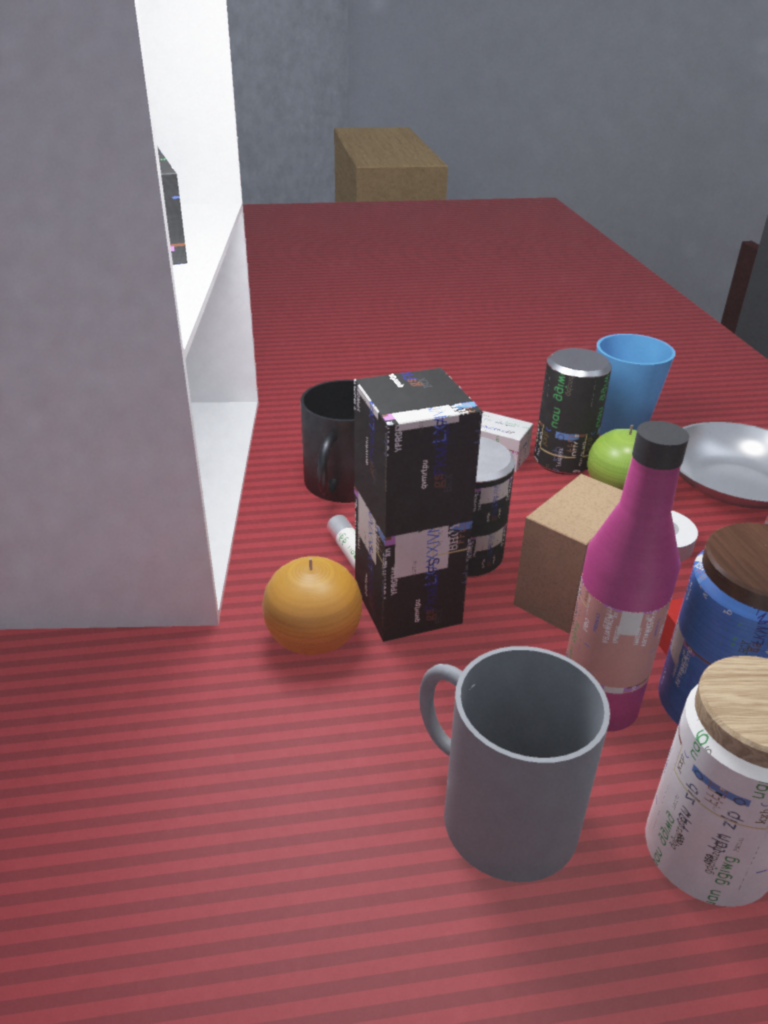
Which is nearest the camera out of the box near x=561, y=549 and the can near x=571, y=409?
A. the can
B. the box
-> B.
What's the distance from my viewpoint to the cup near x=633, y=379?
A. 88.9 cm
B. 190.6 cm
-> A.
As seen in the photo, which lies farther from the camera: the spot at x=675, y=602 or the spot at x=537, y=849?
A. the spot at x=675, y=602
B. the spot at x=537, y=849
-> A.
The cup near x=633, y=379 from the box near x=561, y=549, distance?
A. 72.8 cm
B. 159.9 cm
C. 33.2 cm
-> C.
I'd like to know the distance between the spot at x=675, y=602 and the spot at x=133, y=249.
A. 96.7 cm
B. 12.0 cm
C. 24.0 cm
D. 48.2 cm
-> D.
